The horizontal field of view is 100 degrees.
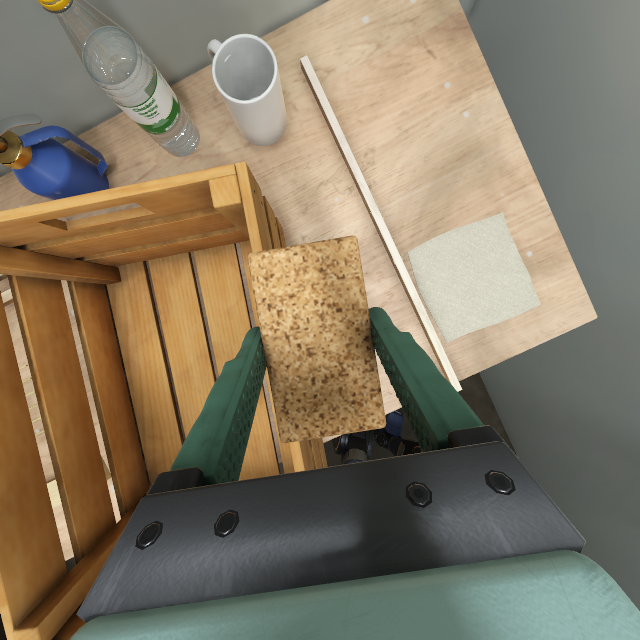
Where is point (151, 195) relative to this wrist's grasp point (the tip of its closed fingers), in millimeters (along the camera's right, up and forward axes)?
(-141, 112, 60)

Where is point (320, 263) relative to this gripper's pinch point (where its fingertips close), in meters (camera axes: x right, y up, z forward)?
(0.002, 0.037, -0.022)

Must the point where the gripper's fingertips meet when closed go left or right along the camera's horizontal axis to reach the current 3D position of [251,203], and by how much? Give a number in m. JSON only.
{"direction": "left", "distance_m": 0.054}

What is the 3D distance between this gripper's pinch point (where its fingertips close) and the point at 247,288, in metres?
0.294

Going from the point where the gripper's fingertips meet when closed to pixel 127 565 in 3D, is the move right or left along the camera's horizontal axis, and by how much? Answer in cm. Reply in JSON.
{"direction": "left", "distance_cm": 3.2}

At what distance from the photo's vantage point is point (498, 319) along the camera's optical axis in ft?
1.390

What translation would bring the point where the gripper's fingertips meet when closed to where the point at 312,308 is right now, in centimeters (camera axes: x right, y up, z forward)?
(-0.2, 1.2, -2.1)

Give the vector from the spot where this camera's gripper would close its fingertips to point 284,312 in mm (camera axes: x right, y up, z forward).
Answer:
(-18, 10, -20)

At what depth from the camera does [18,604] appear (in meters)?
0.252

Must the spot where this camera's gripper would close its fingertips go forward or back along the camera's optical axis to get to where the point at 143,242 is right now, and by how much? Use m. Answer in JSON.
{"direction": "forward", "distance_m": 0.168}

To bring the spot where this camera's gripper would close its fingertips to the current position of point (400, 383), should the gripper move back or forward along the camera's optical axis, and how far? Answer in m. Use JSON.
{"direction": "back", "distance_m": 0.065}

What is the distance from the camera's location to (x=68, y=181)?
0.365 metres

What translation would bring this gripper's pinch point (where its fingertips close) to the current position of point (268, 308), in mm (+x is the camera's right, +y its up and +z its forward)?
(-26, 12, -20)

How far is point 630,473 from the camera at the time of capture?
2.310 feet

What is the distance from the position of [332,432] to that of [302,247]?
4.11 inches

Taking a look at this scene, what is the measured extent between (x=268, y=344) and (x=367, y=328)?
55 millimetres

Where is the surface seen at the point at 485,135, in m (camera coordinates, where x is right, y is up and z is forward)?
(0.253, 0.282, 0.411)

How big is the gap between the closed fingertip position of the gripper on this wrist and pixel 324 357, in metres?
0.025

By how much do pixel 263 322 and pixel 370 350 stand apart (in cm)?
6.1

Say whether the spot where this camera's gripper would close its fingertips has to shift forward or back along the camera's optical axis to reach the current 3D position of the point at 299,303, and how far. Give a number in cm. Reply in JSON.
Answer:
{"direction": "back", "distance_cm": 2.1}
